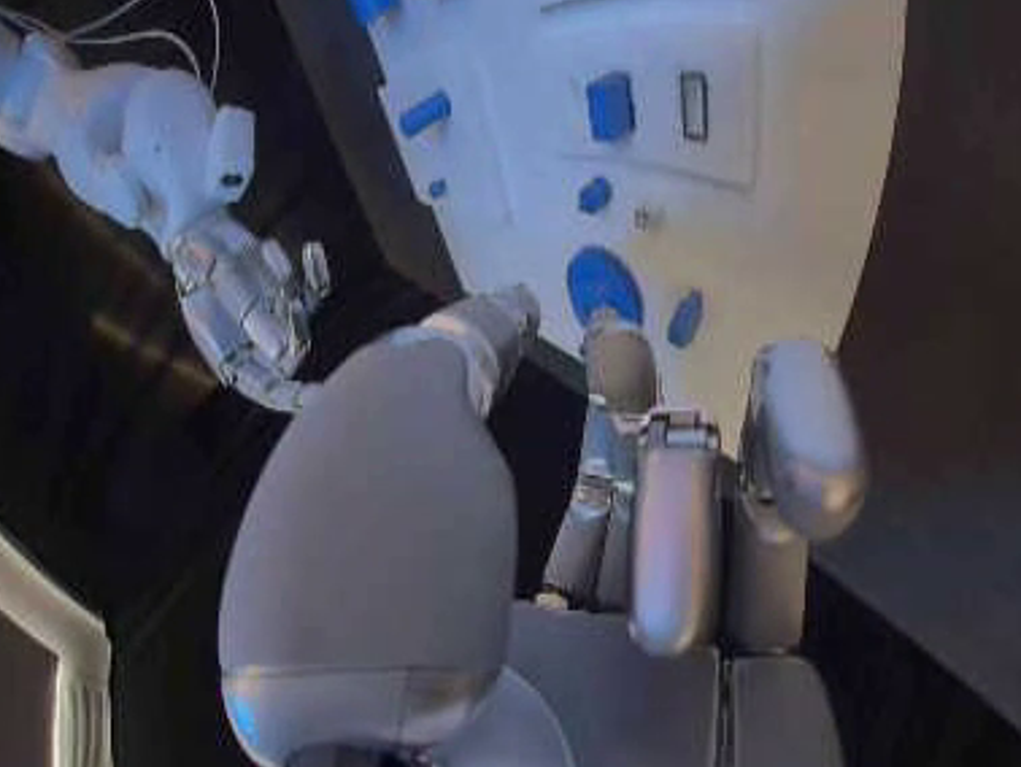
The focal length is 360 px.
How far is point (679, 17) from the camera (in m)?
0.11
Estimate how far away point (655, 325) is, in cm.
22.9
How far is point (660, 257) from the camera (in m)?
0.19
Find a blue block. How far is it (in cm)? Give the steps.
Position in the image: (611, 109)
Opposite edges: (607, 74), (614, 138)
Size in pixels = √((614 - 607)² + (138 - 74)²) = 64 px
Actual size ≈ 2.4 cm
Depth = focal length × actual size / size in pixels = 360 × 2.4 / 64 = 13.5 cm
